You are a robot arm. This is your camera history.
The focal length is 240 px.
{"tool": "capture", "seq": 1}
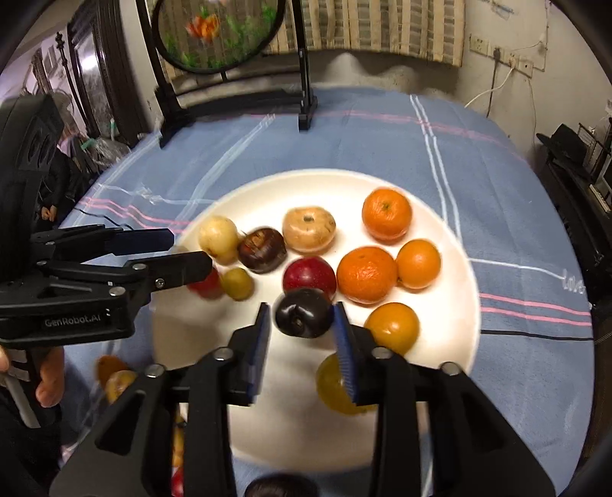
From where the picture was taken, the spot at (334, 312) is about 5 inches away.
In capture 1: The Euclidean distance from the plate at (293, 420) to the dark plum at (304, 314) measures 3 inches.
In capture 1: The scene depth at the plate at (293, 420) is 5 inches.
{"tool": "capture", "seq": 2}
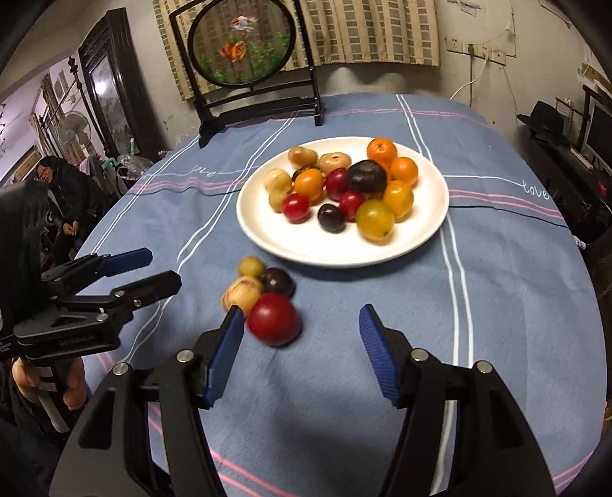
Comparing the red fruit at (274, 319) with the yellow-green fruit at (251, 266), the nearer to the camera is the red fruit.
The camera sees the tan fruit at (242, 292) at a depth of 8 inches.
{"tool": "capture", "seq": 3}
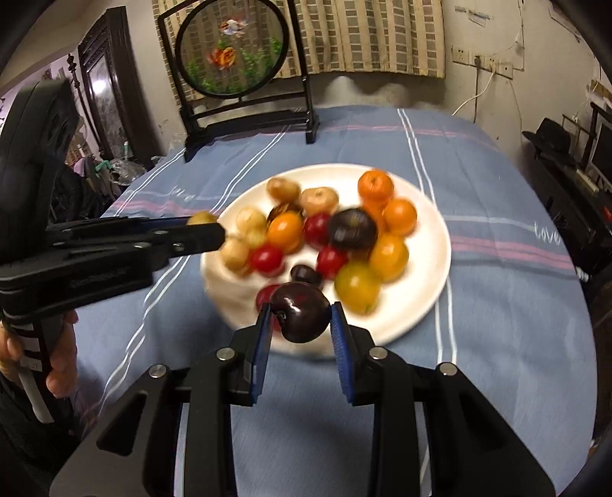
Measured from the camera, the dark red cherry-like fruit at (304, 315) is 4 inches away.
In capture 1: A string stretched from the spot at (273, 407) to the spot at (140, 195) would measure 14 inches.
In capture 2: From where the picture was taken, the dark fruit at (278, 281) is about 8 inches away.
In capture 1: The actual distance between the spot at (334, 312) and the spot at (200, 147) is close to 16 inches.
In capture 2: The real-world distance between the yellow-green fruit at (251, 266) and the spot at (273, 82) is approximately 46 inches.
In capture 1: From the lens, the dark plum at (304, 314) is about 4 inches away.
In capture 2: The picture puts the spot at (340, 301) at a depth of 8 inches.
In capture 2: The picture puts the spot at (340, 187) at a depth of 10 inches.
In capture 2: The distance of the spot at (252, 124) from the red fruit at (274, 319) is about 23 inches.
